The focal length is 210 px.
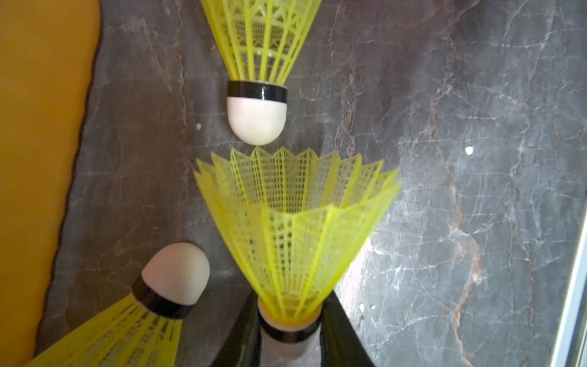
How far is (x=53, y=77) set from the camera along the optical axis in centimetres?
7.9

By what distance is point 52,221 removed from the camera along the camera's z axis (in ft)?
0.303

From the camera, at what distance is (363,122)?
11.2 centimetres

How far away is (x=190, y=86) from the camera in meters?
0.106

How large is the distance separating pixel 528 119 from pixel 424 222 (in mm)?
82

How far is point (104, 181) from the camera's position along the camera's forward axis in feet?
0.341

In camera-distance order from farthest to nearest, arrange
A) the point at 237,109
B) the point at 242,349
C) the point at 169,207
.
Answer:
the point at 169,207 → the point at 237,109 → the point at 242,349

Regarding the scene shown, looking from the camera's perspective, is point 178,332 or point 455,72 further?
point 455,72

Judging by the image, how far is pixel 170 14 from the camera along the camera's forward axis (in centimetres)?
10.4

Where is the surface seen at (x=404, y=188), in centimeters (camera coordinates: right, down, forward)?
(6.3, 0.3, 11.4)

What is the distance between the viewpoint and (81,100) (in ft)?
0.309

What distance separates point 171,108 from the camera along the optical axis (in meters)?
0.105

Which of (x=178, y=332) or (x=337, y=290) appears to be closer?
(x=178, y=332)

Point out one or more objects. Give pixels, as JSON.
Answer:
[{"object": "shuttlecock", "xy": [296, 229]}]

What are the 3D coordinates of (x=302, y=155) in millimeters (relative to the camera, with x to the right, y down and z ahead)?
(6, -13, 109)

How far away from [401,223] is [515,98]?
3.68 inches

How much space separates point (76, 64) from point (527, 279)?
0.252 metres

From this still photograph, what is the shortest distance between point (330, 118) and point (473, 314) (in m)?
0.133
